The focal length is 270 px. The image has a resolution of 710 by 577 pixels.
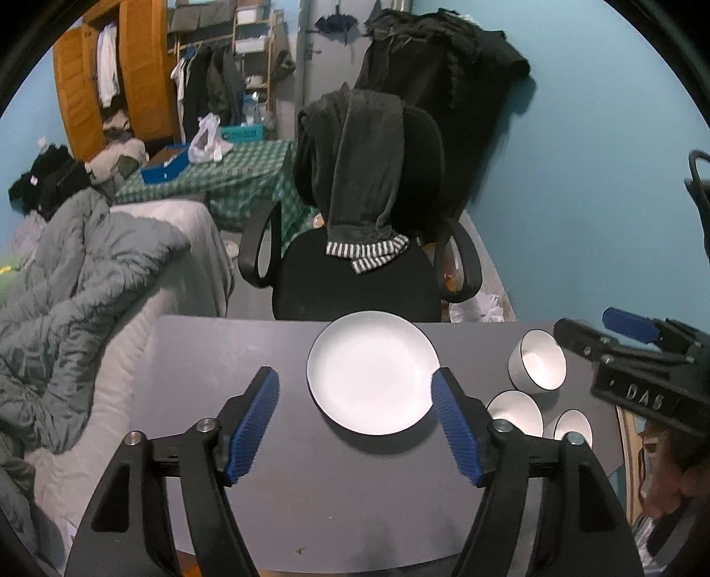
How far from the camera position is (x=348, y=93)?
1.942 feet

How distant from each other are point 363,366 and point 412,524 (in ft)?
0.788

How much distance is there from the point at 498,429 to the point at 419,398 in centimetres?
29.1

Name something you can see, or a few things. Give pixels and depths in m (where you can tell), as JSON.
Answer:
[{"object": "black office chair", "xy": [355, 293], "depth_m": 0.736}, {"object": "grey table", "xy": [213, 355], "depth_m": 0.367}, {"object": "grey duvet", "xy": [89, 275]}, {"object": "white plate", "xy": [374, 372], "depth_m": 0.378}, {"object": "blue wall", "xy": [599, 200]}]

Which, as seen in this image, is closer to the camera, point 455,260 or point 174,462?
point 174,462

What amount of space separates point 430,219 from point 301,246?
412 millimetres

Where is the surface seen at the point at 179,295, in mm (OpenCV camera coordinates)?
(-592, -14, 792)

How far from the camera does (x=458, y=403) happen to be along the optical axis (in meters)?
0.090

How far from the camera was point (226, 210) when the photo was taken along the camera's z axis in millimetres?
1335

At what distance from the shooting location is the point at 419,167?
0.707 meters

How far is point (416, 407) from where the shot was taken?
335 millimetres

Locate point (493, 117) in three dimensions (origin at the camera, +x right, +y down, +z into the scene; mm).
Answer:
(519, -678, 755)

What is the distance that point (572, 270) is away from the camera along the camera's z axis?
22.14 inches

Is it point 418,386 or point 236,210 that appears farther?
point 236,210

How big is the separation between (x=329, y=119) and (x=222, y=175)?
0.869m

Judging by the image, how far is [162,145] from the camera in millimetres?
1494

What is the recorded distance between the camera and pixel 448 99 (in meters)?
0.701

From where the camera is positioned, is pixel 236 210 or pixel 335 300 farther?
pixel 236 210
